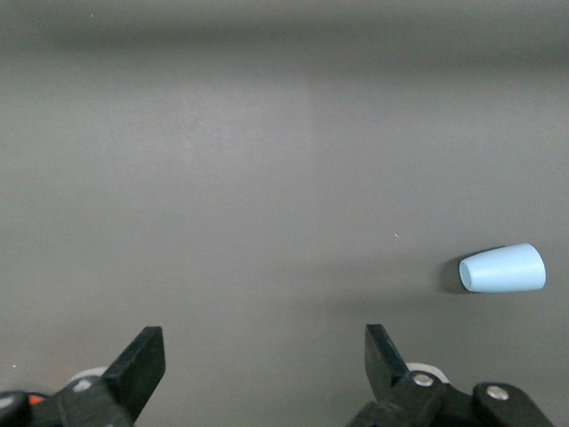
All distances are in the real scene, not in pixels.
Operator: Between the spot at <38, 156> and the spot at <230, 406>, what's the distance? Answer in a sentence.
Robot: They're about 556 mm apart.
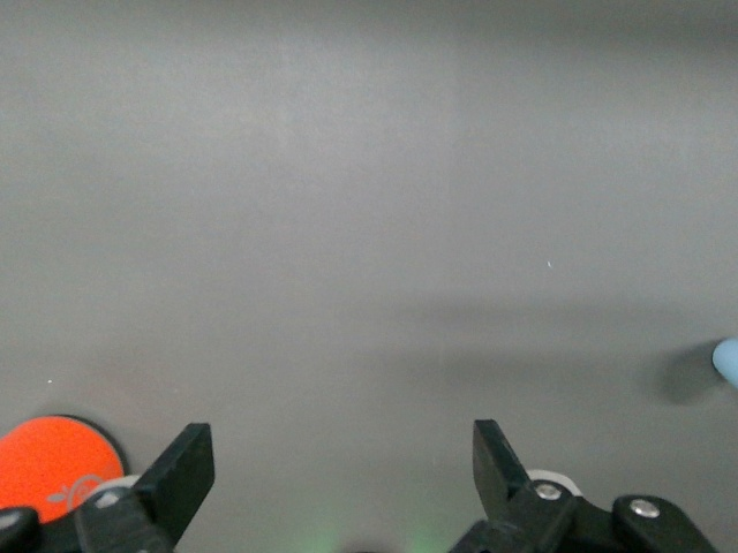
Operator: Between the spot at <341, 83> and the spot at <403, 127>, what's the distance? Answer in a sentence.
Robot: They're about 91 mm apart.
